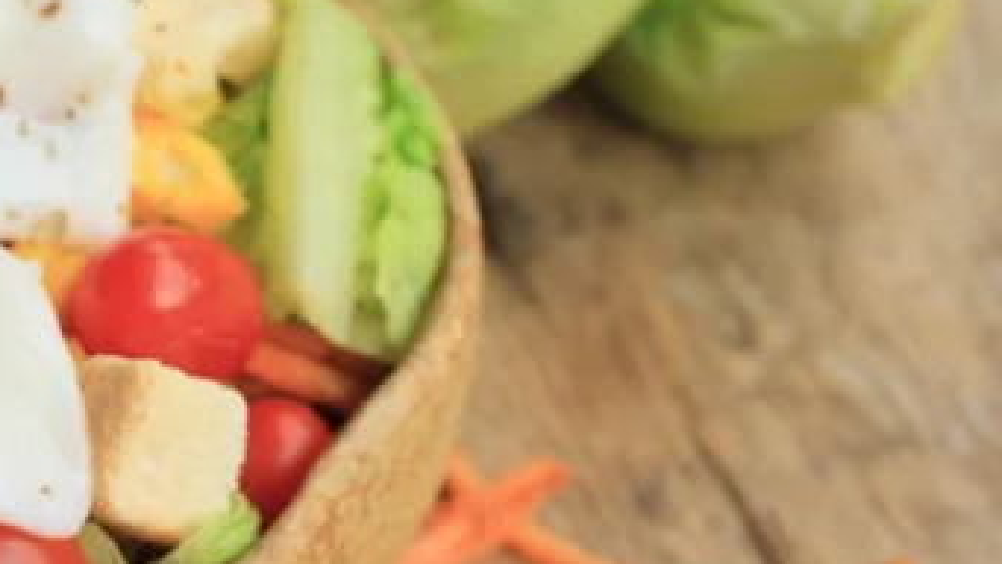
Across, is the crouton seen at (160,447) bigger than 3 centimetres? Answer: No
